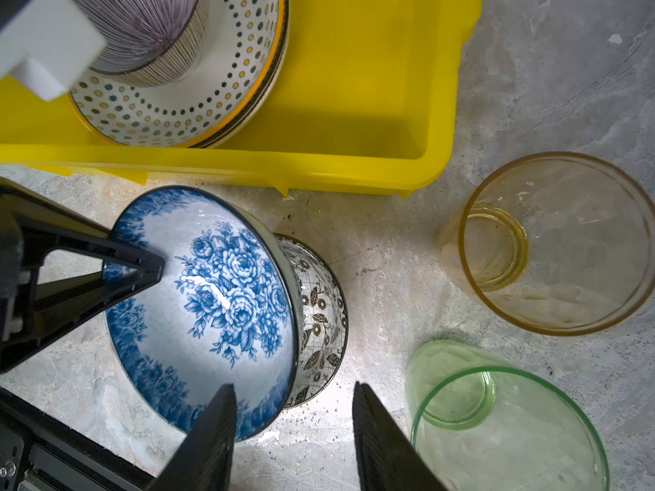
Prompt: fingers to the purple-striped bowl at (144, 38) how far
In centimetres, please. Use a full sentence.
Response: Measured at the fingertips, my distance to the purple-striped bowl at (144, 38) is 25.1 centimetres.

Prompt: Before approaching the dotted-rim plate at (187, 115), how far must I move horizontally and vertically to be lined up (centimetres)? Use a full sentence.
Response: The gripper is lined up with the dotted-rim plate at (187, 115) once it moves 9.2 centimetres to the left and 7.1 centimetres up.

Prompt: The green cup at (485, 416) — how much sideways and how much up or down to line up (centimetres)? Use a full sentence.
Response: Pointing the fingers straight at the green cup at (485, 416) calls for a shift of 14.6 centimetres to the right and 11.7 centimetres down.

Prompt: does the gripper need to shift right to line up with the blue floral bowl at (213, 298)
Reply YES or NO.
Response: NO

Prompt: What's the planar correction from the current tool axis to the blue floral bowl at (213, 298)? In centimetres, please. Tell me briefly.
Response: Shift 5.0 centimetres to the left and 2.3 centimetres down.

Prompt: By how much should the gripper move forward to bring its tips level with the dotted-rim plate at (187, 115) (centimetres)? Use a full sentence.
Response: Depth-wise, along the approach, the dotted-rim plate at (187, 115) lies in front of the fingers by 20.8 centimetres.

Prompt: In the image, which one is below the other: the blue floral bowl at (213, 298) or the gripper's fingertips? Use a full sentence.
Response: The gripper's fingertips appear below the blue floral bowl at (213, 298) in the image.

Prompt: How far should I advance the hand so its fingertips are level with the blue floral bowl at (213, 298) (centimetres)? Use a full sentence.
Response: Along the gripper's pointing direction, the blue floral bowl at (213, 298) lies ahead of the fingertips by 8.3 centimetres.

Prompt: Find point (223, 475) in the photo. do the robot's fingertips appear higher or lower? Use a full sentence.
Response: In the photo, the robot's fingertips appear higher than point (223, 475).

